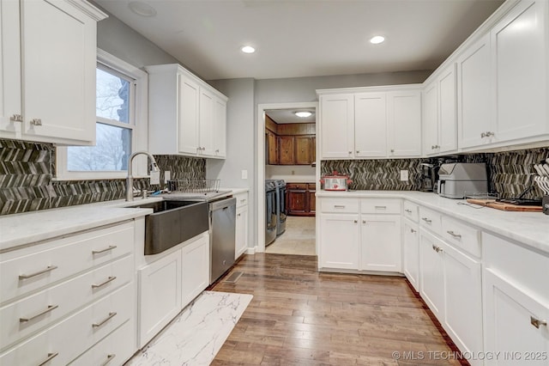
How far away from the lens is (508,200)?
189 centimetres

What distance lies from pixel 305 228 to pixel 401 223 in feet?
9.52

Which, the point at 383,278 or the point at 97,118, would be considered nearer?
the point at 97,118

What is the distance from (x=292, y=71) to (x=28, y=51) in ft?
9.21

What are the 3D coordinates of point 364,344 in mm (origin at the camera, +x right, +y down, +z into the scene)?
(599, 1070, 1821)

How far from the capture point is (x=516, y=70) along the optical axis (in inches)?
63.0

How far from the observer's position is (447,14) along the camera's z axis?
2307 millimetres

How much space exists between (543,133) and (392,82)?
2.44 metres

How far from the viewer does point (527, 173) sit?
204cm

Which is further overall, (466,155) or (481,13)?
(466,155)

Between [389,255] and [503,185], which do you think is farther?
[389,255]

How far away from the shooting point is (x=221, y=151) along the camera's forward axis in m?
3.79

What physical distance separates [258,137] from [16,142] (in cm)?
268

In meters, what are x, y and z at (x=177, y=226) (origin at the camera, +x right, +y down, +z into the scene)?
(-0.71, 0.32, 2.02)

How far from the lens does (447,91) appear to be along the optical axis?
2.57m

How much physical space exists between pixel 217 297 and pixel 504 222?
2.19 m

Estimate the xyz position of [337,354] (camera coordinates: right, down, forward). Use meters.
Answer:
(0.40, 1.07, 1.73)

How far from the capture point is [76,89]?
1.64 meters

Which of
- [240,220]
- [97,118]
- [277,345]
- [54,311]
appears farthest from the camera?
[240,220]

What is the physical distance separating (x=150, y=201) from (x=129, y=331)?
986 mm

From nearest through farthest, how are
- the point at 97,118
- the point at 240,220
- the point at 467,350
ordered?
the point at 467,350 → the point at 97,118 → the point at 240,220

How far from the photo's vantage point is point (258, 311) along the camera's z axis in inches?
89.1

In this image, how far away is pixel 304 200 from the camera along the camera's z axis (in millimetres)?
7176
